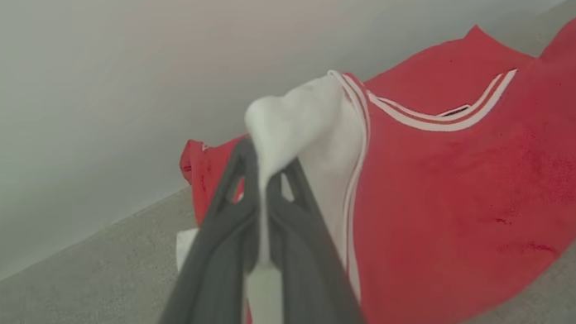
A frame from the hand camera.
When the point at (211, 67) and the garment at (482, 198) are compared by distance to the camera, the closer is the garment at (482, 198).
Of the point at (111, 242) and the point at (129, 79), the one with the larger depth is the point at (129, 79).
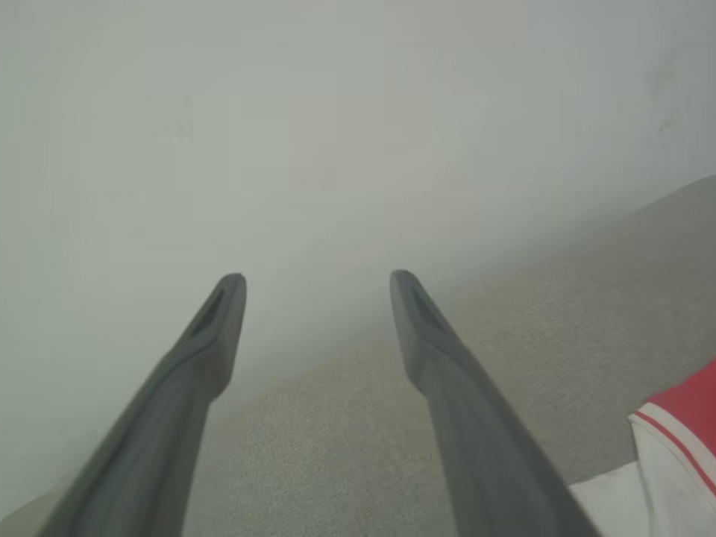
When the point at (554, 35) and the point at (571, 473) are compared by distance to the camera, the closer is the point at (571, 473).
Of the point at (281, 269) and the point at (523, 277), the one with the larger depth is the point at (281, 269).
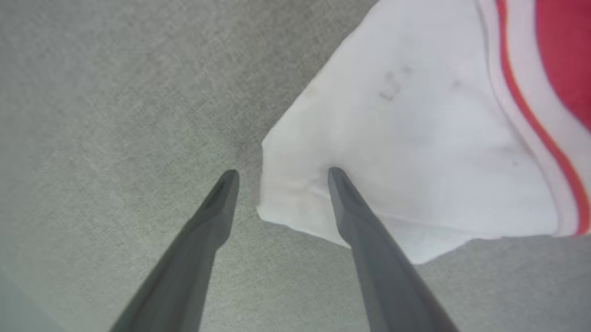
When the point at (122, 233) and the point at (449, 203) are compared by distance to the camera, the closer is the point at (449, 203).
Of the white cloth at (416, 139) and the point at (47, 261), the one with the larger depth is the point at (47, 261).
